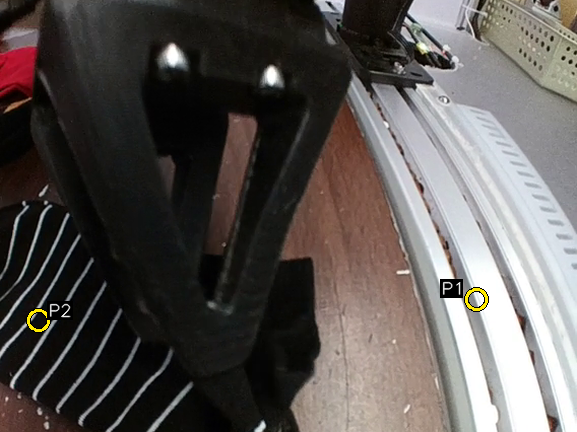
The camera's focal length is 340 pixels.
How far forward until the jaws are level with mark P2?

~0.024m

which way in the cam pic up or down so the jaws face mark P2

Up

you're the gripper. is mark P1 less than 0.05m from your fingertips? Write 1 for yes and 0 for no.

0

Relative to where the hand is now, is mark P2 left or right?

Left

